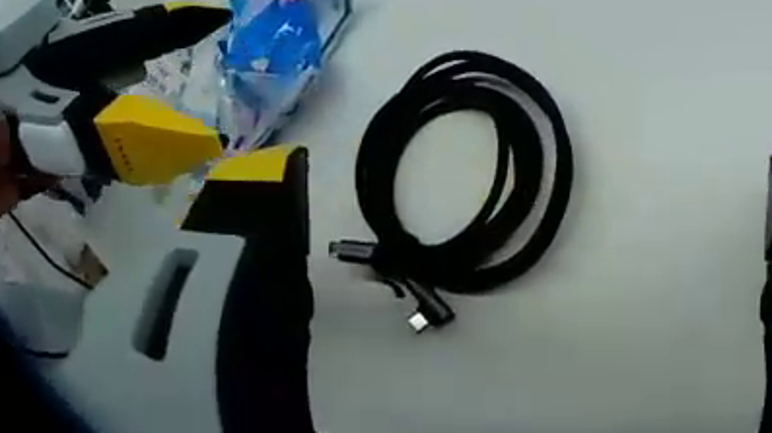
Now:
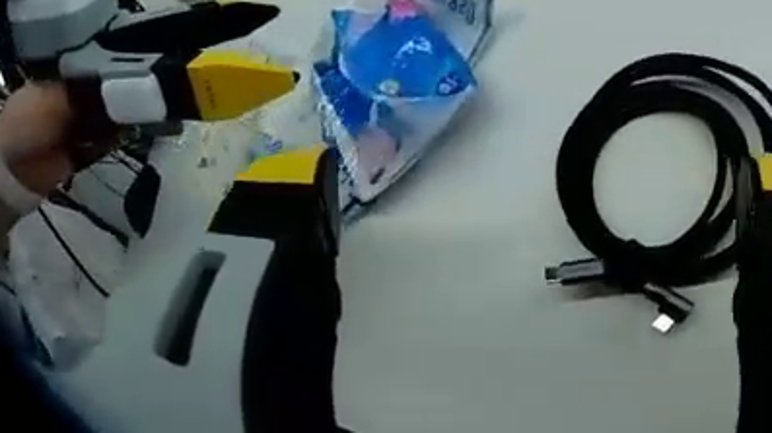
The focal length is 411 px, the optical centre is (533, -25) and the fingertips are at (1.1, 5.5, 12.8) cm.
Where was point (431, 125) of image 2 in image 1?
[280, 100]
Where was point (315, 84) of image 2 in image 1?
[218, 61]
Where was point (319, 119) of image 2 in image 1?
[218, 94]
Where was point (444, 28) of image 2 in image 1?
[317, 11]
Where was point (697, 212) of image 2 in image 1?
[474, 211]
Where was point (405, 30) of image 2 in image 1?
[285, 12]
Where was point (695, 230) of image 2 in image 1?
[471, 229]
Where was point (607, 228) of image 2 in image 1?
[400, 222]
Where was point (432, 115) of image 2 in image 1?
[280, 90]
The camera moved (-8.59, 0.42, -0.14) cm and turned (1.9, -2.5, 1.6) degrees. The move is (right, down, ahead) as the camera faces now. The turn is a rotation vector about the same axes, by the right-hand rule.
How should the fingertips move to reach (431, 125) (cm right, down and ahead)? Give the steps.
Match in image 1: (280, 100)
Lens distortion: too large to triangulate
Depth ≈ 21.1 cm
Right of the camera ≈ -5.7 cm
Down from the camera ≈ 8.3 cm
Offset = (right, down, depth) - fingertips = (-5.7, 8.3, 21.1) - (1.1, 5.5, 12.8) = (-6.8, 2.8, 8.3) cm
Between the fingers? no
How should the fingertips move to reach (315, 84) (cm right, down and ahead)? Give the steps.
Match in image 1: (218, 61)
Lens distortion: too large to triangulate
Depth ≈ 28.4 cm
Right of the camera ≈ -17.2 cm
Down from the camera ≈ 8.6 cm
Offset = (right, down, depth) - fingertips = (-17.2, 8.6, 28.4) - (1.1, 5.5, 12.8) = (-18.3, 3.1, 15.6) cm
Between the fingers? no
